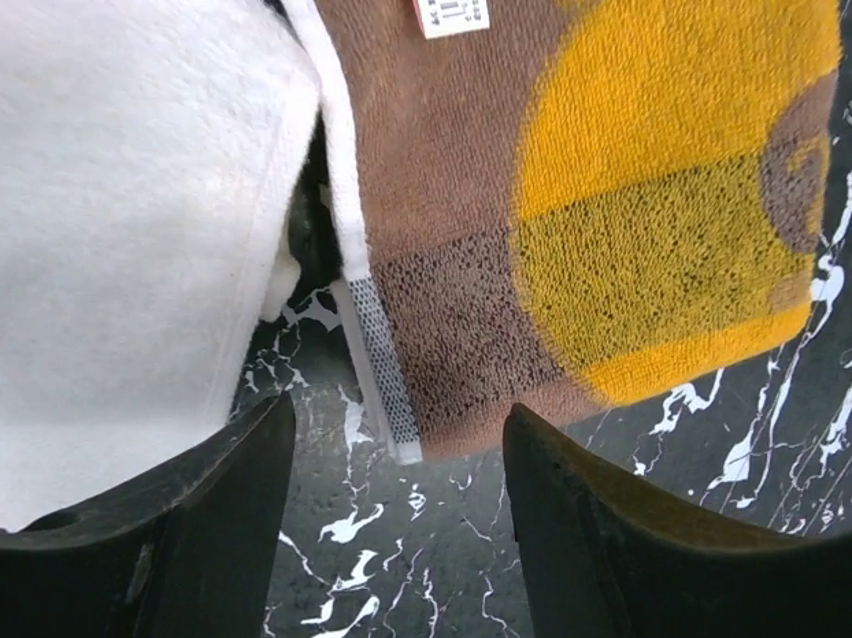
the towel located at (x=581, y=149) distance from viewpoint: 16 cm.
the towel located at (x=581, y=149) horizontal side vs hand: Right.
